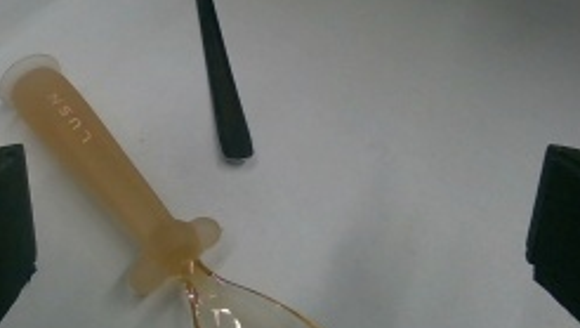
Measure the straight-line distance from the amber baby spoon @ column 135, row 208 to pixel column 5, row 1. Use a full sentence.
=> The 3D distance between the amber baby spoon @ column 135, row 208 and pixel column 5, row 1 comes to 114mm.
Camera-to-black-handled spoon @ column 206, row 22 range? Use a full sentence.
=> Along the camera's viewing axis, the black-handled spoon @ column 206, row 22 is 199mm out.
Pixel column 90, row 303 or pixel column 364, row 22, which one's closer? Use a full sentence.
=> Measured from the camera, the closer of pixel column 364, row 22 and pixel column 90, row 303 is pixel column 90, row 303.
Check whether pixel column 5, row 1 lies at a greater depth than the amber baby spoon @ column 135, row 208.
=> Yep
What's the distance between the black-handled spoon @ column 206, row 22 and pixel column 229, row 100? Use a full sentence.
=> Taking depth into account, the black-handled spoon @ column 206, row 22 and pixel column 229, row 100 are 43mm apart.
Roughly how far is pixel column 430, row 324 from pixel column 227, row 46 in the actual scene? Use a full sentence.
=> A straight line from pixel column 430, row 324 to pixel column 227, row 46 would be 119mm long.
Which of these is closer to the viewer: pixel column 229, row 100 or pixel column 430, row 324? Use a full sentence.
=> Comparing pixel column 229, row 100 and pixel column 430, row 324, the smaller distance from the camera belongs to pixel column 430, row 324.
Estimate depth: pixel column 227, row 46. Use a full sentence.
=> Relative to the camera, pixel column 227, row 46 sits at a depth of 196mm.
